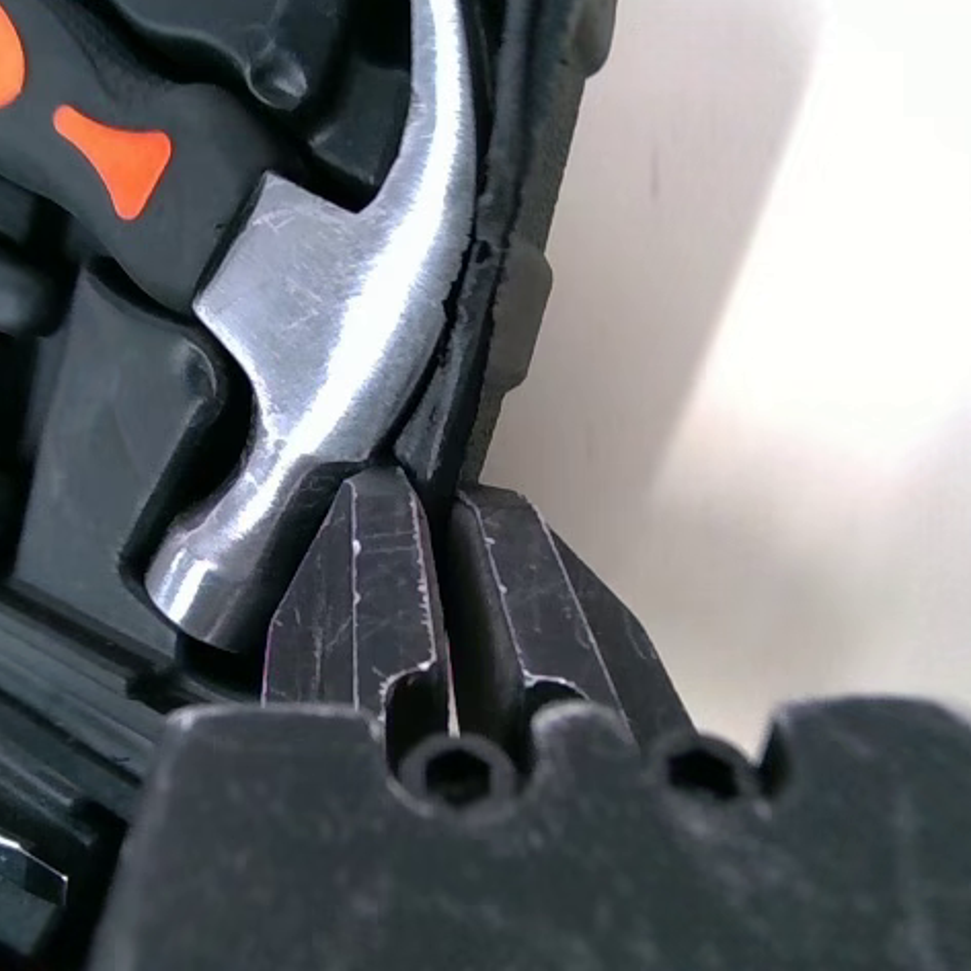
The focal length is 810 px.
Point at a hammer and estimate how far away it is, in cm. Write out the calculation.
Location: (315, 317)
Edges: (157, 607), (469, 57)
Size in the image = √((469 − 157)² + (607 − 57)²) = 632 px
True size ≈ 8.0 cm
Depth = focal length × true size ÷ size in the image = 810 × 8.0 ÷ 632 = 10.3 cm
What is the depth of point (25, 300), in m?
0.123
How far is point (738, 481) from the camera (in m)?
0.119
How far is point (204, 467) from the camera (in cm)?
11.4
